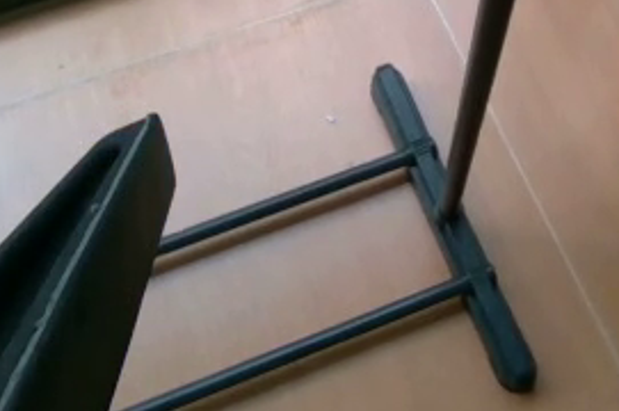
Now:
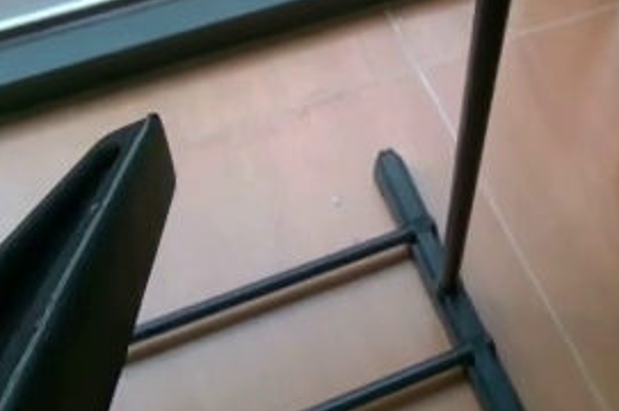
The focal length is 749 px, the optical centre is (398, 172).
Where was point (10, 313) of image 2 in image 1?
on the gripper
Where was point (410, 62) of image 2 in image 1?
out of view
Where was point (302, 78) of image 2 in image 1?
out of view
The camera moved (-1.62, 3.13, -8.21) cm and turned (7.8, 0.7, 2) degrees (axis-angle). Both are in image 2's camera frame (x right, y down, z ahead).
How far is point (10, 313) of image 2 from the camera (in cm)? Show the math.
In image 1: it moves with the camera, so can't triangulate
Depth ≈ 15.6 cm
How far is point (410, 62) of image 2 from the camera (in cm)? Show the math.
In image 1: out of view, so can't triangulate
Depth ≈ 89.5 cm
